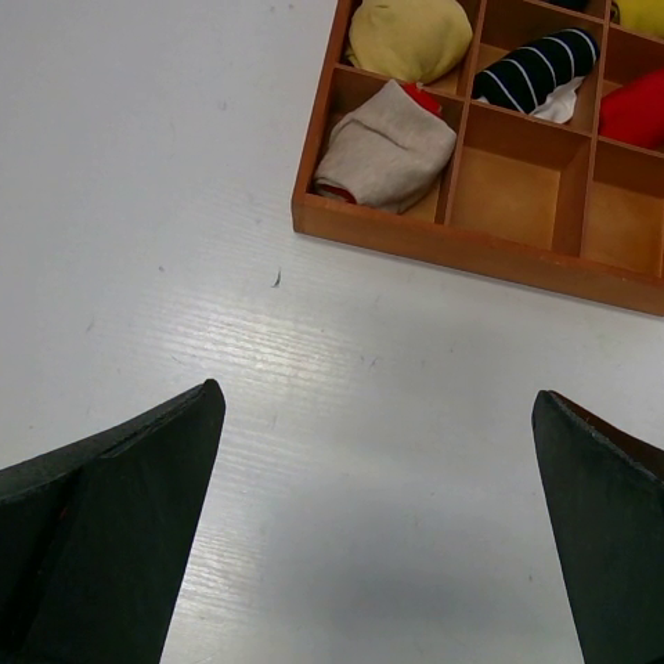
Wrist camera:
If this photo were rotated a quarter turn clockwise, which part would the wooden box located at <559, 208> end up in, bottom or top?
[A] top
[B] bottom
B
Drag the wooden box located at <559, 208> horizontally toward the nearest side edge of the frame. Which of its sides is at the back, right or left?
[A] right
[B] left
B
